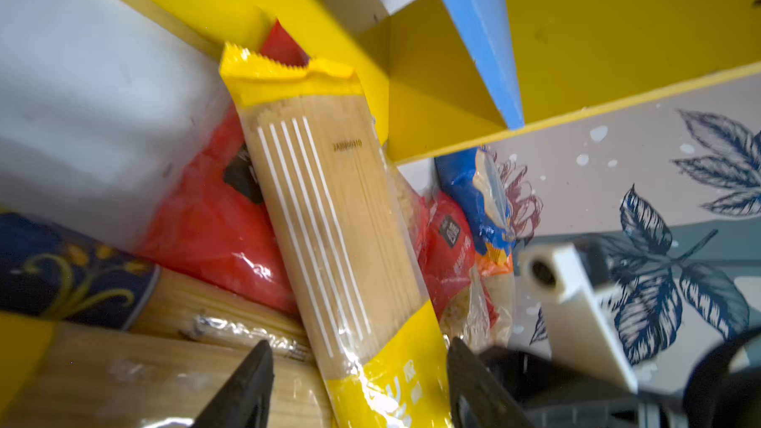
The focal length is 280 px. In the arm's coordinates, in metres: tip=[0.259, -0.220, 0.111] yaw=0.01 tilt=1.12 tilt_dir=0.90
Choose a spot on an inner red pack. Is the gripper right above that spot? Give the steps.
Inner red pack: pixel (210, 234)
Spot straight below the gripper: (248, 334)
Offset right in the picture ≈ -0.022 m
Offset up in the picture ≈ 0.041 m
Picture right, in the arm's axes = (cos(yaw), sin(yaw)) = (cos(0.01), sin(0.01)) = (1.000, 0.010)
Picture up, in the arm's axes = (-sin(yaw), cos(yaw)) = (-0.010, 1.000)
Move = offset right × picture right + offset up × picture up = -0.022 × (1.000, 0.010) + 0.041 × (-0.010, 1.000) = (-0.022, 0.041) m
Goal = tip + move = (0.259, -0.220) + (-0.022, 0.041) = (0.237, -0.179) m
Distance to move = √((-0.022)² + 0.041²) = 0.047 m
Lined up (within 0.02 m)? 0.047 ≥ 0.02, so no
